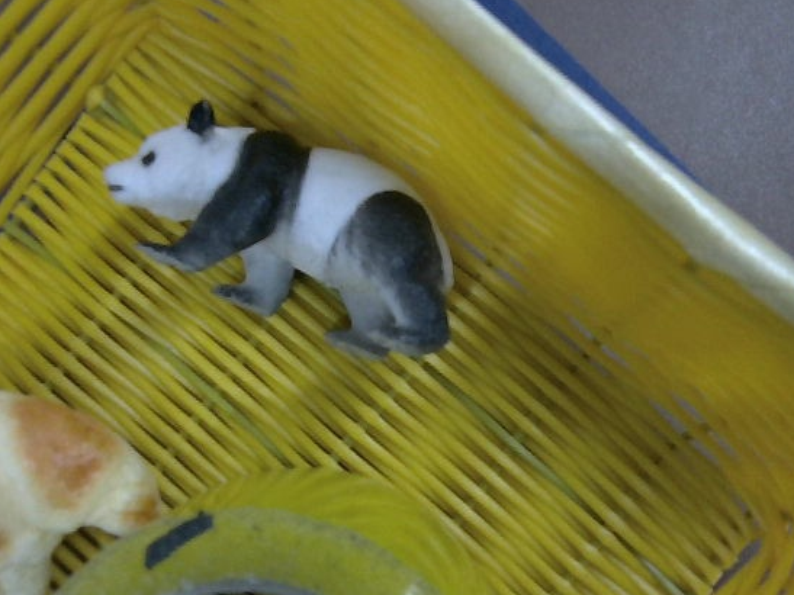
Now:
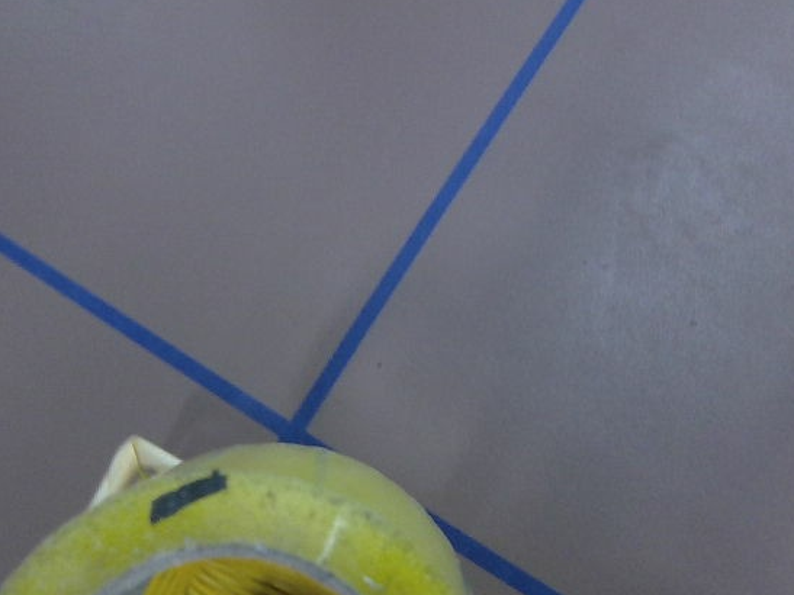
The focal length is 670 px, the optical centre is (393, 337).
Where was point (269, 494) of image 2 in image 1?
moved
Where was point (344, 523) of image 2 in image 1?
moved
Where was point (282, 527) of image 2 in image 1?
moved
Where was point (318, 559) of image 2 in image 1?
moved
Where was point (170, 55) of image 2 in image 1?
out of view
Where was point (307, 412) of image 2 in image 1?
out of view
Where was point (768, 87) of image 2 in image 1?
out of view
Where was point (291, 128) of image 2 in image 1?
out of view
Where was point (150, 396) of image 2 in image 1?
out of view
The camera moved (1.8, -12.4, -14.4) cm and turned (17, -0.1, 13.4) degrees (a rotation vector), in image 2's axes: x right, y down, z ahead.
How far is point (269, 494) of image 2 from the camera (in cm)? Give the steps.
In image 1: it moved, so can't triangulate
Depth by eye ≈ 12.3 cm
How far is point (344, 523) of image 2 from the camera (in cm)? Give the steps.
In image 1: it moved, so can't triangulate
Depth by eye ≈ 12.3 cm
